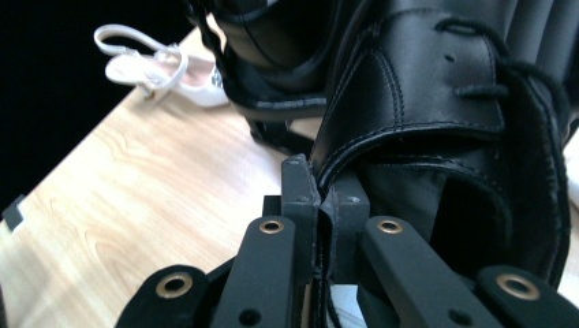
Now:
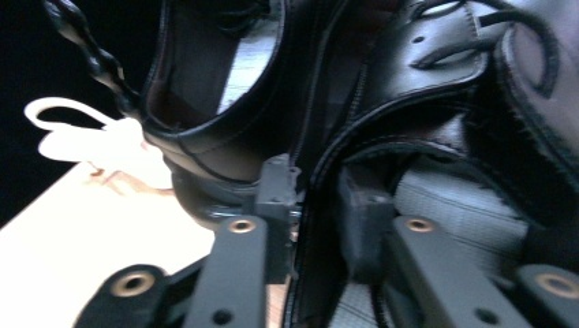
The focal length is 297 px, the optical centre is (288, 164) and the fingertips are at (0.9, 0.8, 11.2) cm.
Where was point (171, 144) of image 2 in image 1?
[238, 27]
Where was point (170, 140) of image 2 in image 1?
[235, 26]
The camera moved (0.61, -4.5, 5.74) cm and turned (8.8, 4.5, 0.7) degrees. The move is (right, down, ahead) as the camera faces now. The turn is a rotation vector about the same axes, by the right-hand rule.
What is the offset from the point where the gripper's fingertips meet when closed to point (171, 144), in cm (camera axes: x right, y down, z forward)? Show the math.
Same point in image 1: (238, 27)
Lens distortion: small
Without the rotation = (238, 27) rotated by (-8.8, -4.5, -0.7) degrees = (216, 78)
Parallax in y = 78 - 144 = -66 px
Pixels from centre = 78 - 164 = -86 px
Depth = (focal length · move down - pixels from centre · move ahead) / parallax = (297 · (-4.5) - (-86) · 5.74) / (-66) = (-1336.5 - (-493.64)) / (-66) = -842.86 / (-66) = 12.8 cm
Right of the camera = (x - centre x) · depth / focal length = (171 - 288) · 12.8 / 297 = -5.0 cm
Down from the camera = (y - centre y) · depth / focal length = (144 - 164) · 12.8 / 297 = -0.9 cm
From the fingertips = (right, down, depth) - fingertips = (-5.0, -0.9, 12.8) - (0.9, 0.8, 11.2) = (-5.9, -1.7, 1.6) cm
Would the fingertips close on that exact spot? no
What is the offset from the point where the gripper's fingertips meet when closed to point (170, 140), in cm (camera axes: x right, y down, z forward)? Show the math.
Same point in image 1: (235, 26)
Lens distortion: small
Without the rotation = (235, 26) rotated by (-8.8, -4.5, -0.7) degrees = (213, 77)
Parallax in y = 77 - 140 = -63 px
Pixels from centre = 77 - 164 = -87 px
Depth = (focal length · move down - pixels from centre · move ahead) / parallax = (297 · (-4.5) - (-87) · 5.74) / (-63) = (-1336.5 - (-499.38)) / (-63) = -837.12 / (-63) = 13.3 cm
Right of the camera = (x - centre x) · depth / focal length = (170 - 288) · 13.3 / 297 = -5.3 cm
Down from the camera = (y - centre y) · depth / focal length = (140 - 164) · 13.3 / 297 = -1.1 cm
From the fingertips = (right, down, depth) - fingertips = (-5.3, -1.1, 13.3) - (0.9, 0.8, 11.2) = (-6.2, -1.9, 2.1) cm
Would the fingertips close on that exact spot? no
